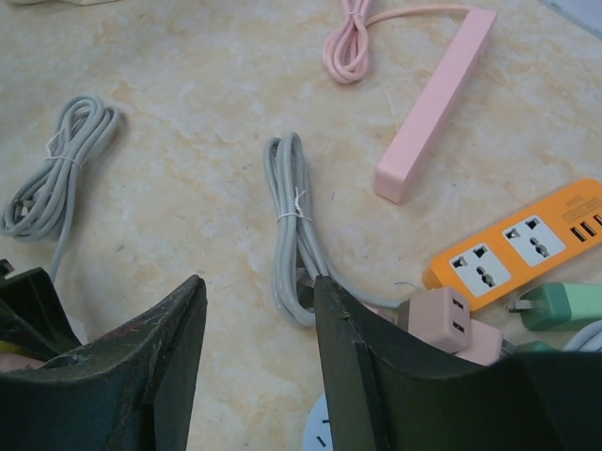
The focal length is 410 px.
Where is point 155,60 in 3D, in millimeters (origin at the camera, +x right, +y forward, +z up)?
(-176, 480, 200)

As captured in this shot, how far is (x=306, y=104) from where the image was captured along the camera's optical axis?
433mm

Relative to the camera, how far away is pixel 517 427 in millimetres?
38

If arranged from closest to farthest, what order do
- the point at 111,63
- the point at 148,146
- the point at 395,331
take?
the point at 395,331, the point at 148,146, the point at 111,63

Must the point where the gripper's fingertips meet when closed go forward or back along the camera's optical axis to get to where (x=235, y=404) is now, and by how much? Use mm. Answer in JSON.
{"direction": "forward", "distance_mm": 159}

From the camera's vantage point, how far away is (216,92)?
450mm

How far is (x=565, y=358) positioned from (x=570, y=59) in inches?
20.18

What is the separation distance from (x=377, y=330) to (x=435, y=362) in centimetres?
2.2

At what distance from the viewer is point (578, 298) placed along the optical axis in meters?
0.29

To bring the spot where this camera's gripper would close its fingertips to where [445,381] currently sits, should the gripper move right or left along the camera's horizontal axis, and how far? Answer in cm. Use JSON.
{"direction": "right", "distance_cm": 3.0}

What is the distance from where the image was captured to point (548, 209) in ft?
1.09

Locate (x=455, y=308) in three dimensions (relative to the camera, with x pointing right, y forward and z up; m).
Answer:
(0.104, 0.281, -0.056)

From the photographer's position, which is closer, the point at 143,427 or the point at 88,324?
the point at 143,427

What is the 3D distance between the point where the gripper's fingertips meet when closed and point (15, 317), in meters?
0.16

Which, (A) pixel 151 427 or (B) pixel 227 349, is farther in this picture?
(B) pixel 227 349

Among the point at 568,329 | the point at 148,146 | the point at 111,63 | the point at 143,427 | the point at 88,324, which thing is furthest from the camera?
the point at 111,63

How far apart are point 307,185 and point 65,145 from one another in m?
0.26

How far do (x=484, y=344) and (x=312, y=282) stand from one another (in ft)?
0.41

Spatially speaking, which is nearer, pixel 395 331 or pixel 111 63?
pixel 395 331

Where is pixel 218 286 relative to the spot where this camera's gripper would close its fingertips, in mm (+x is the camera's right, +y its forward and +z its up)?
(-58, 201, -31)

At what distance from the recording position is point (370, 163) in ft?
1.30

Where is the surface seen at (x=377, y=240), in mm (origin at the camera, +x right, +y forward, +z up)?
(66, 361, -13)

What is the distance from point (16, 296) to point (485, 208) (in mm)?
371

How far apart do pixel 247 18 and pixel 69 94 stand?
236 millimetres

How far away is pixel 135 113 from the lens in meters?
0.44

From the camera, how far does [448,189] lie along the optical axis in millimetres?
380

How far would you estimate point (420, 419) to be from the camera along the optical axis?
5.5 cm
